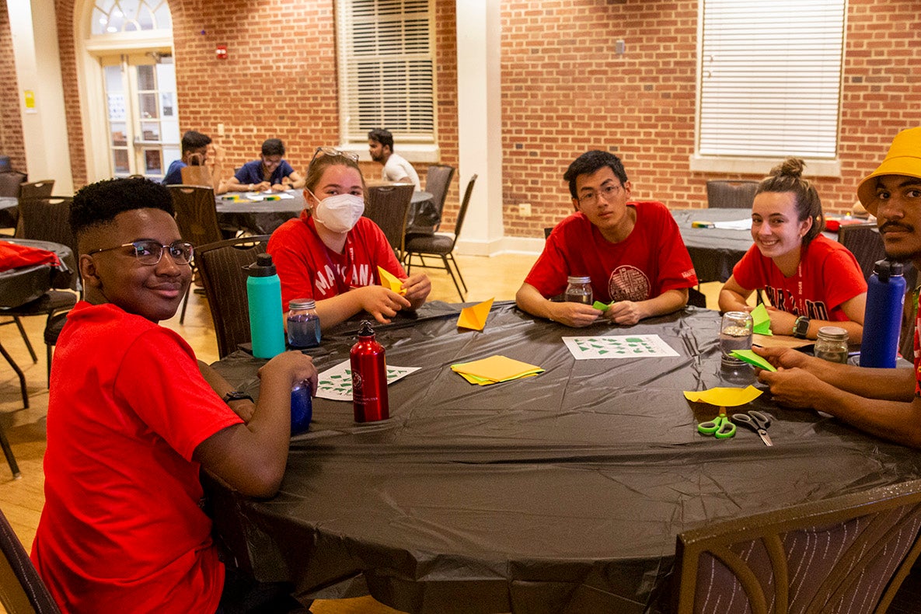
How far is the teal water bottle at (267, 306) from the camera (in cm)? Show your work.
Edge pixels: (259, 253), (270, 358)
Actual size across the view ≈ 26.1 cm
Size in the image = √((270 - 259)² + (358 - 253)²) = 106 px
Focal length ≈ 770 px
Depth = focal length · actual size / size in the image = 770 · 26.1 / 106 = 189.6 cm
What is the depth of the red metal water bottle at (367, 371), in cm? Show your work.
Edge pixels: (365, 321), (372, 421)
Actual size across the view ≈ 20.2 cm
Size in the image = √((372 - 365)² + (421 - 321)²) = 100 px
Depth = focal length · actual size / size in the image = 770 · 20.2 / 100 = 155.5 cm
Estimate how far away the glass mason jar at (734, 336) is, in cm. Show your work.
Edge pixels: (736, 311), (736, 367)
Actual size across the view ≈ 14.5 cm
Size in the image = 367 - 311 = 56 px
Depth = focal length · actual size / size in the image = 770 · 14.5 / 56 = 199.4 cm
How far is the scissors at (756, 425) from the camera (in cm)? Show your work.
Edge pixels: (732, 415), (773, 445)
Actual size across the view ≈ 10.3 cm
Size in the image = √((773 - 732)² + (445 - 415)²) = 51 px
Depth = focal length · actual size / size in the image = 770 · 10.3 / 51 = 155.5 cm
